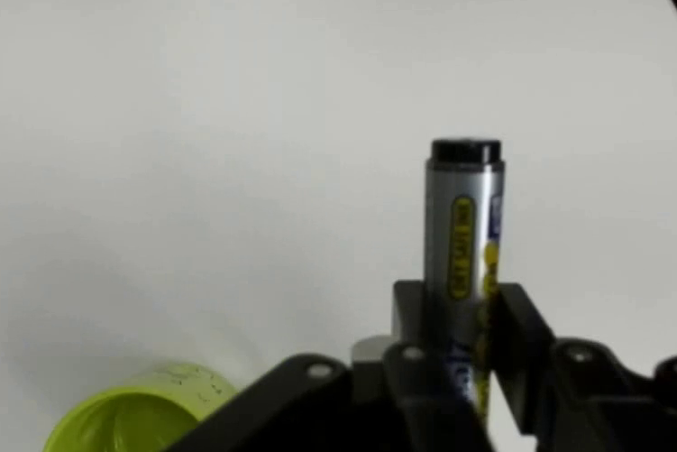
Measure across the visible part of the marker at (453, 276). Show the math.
Real size ≈ 1.7 cm
Opposite edges: (424, 275), (497, 279)
Size in the image = √((497 − 424)² + (279 − 275)²) = 73 px
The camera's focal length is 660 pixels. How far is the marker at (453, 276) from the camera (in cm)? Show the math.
Depth = focal length × real size ÷ size in the image = 660 × 1.7 ÷ 73 = 15.4 cm
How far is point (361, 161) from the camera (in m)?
0.397
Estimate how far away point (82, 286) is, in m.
0.394
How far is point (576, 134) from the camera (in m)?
0.399
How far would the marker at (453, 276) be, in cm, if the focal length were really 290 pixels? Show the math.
Depth = focal length × real size ÷ size in the image = 290 × 1.7 ÷ 73 = 6.8 cm
